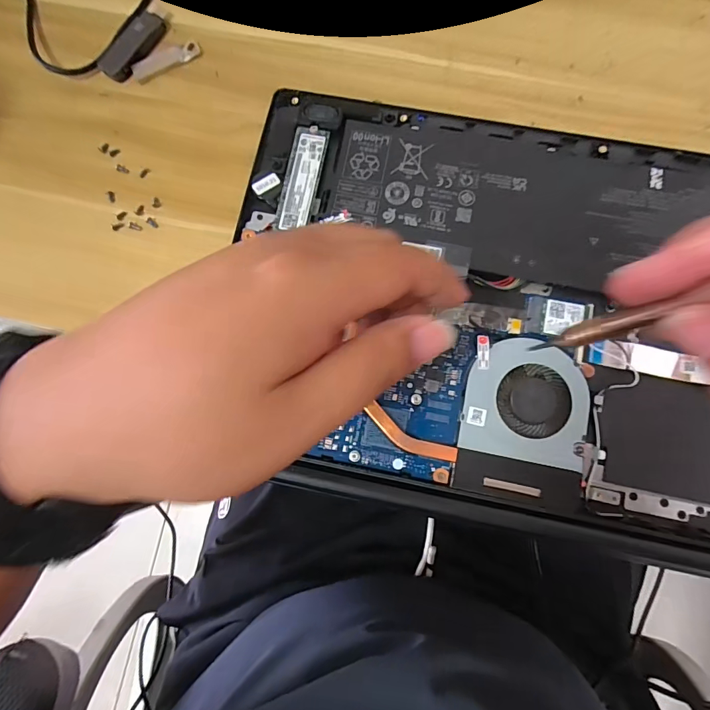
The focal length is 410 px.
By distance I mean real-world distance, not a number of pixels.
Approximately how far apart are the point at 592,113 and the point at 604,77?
0.096 feet

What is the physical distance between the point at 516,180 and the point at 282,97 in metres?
0.163

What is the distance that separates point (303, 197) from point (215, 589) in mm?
324

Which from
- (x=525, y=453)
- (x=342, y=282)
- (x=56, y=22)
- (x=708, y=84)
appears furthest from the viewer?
(x=56, y=22)

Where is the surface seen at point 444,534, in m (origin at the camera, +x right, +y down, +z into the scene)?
(0.080, 0.160, 0.368)

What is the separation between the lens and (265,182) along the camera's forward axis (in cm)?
26.6

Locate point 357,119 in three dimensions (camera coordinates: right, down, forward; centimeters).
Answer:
(0.2, -15.3, 26.7)

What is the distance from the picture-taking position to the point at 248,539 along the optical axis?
363 mm

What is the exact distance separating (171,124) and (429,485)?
29.0 centimetres

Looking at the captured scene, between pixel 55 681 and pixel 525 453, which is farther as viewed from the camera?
pixel 55 681

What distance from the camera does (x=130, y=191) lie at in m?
0.272

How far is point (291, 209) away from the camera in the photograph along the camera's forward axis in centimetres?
26.0

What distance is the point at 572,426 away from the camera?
23.6 cm

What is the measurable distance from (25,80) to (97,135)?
0.068 meters

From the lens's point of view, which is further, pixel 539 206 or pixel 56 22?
pixel 56 22

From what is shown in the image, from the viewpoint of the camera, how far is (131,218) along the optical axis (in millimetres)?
270

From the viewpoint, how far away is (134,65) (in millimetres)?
282

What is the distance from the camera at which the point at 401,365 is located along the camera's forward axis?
0.455 ft

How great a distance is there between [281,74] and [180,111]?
2.90 inches

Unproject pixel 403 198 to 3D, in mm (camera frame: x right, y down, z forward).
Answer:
(30, -98, 258)

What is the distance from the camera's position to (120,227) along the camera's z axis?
26.9 centimetres

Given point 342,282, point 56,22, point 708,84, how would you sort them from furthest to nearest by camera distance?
point 56,22, point 708,84, point 342,282

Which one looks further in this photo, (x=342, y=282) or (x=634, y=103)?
(x=634, y=103)
